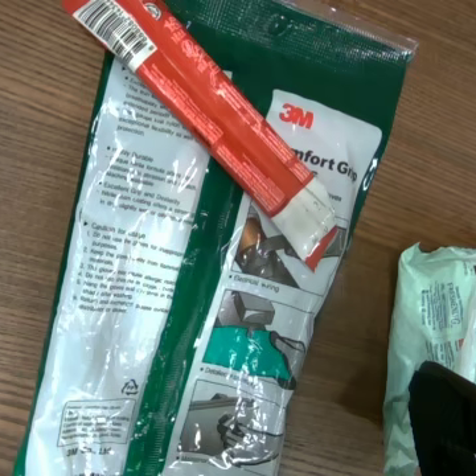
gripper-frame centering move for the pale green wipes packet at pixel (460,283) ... 13 cm right / 4 cm down
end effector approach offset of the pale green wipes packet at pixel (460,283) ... 11 cm
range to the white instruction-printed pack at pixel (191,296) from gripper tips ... 10 cm
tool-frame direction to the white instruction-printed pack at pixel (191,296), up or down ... down
